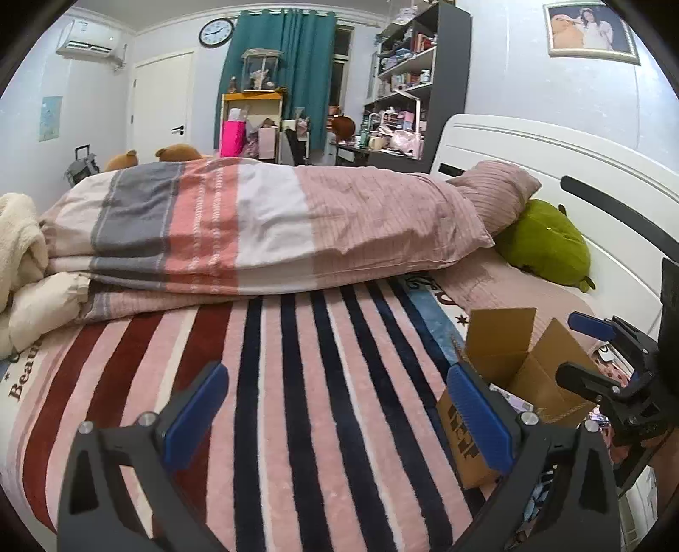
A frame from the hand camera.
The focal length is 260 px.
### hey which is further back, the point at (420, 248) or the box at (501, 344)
the point at (420, 248)

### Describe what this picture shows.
A bedroom with a large bed covered in striped bedding, an open cardboard box on the bed, and dark gripper jaws with blue pads in the foreground.

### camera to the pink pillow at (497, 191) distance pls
approximately 55 cm

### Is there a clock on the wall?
Yes, there is.

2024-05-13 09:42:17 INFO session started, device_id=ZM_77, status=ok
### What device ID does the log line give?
ZM_77

